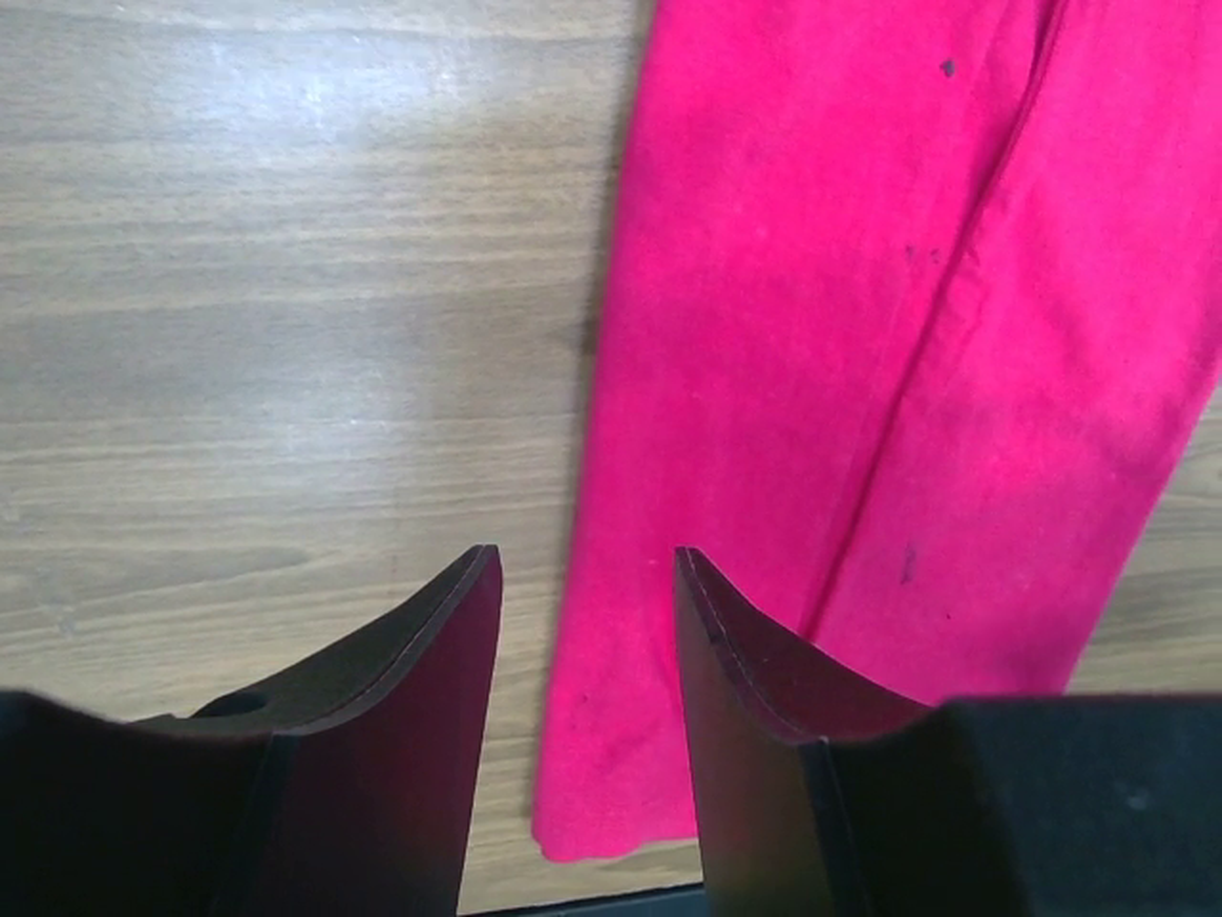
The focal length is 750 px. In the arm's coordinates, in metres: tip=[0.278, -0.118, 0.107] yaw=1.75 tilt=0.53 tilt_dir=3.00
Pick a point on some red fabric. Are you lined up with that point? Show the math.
Red fabric: at (909, 342)
Spot straight below the gripper: (542, 420)
Gap right in the picture ~ 0.120 m
Gap up in the picture ~ 0.021 m
Picture right, in the arm's axes = (cos(yaw), sin(yaw)) = (cos(1.75), sin(1.75)) = (-0.178, 0.984)
Picture up, in the arm's axes = (-sin(yaw), cos(yaw)) = (-0.984, -0.178)
Move = gap right * picture right + gap up * picture up = 0.120 * (-0.178, 0.984) + 0.021 * (-0.984, -0.178) = (-0.042, 0.114) m
New position = tip + move = (0.278, -0.118) + (-0.042, 0.114) = (0.236, -0.004) m
Distance to move = sqrt((-0.042)**2 + 0.114**2) = 0.121 m
Lined up (within 0.02 m)? 0.121 >= 0.02, so no
